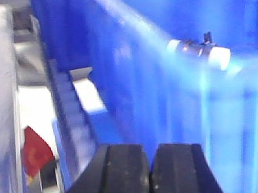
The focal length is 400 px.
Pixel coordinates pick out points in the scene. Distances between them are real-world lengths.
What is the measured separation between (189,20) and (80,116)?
23.2 centimetres

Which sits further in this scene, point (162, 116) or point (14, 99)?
point (14, 99)

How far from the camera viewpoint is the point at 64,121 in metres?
0.532

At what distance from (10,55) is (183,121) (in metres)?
0.510

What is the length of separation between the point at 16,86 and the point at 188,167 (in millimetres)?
543

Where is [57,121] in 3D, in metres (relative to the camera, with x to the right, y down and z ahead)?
(-0.096, 0.032, 0.545)

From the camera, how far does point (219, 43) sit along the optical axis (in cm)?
70.6

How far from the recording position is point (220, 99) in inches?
9.03

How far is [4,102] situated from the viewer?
0.532m

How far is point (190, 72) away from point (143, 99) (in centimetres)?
11.3

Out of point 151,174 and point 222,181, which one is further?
point 222,181

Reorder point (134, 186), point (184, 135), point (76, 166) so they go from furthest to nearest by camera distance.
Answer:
point (76, 166)
point (184, 135)
point (134, 186)

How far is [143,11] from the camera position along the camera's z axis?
1.981ft

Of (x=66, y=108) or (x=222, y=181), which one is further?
(x=66, y=108)

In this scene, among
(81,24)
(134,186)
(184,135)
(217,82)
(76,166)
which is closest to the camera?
(134,186)

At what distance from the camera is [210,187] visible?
3.71 inches

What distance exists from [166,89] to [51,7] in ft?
1.235

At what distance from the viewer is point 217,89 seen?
22.9 cm

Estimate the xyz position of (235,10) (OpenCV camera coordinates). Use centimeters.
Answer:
(17.3, -14.1, 63.7)

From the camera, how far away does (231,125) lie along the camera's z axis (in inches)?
9.28

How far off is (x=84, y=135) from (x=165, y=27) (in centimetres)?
22.3

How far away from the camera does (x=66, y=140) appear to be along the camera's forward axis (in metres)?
0.509

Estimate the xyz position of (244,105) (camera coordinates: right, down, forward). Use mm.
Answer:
(67, 5, 231)
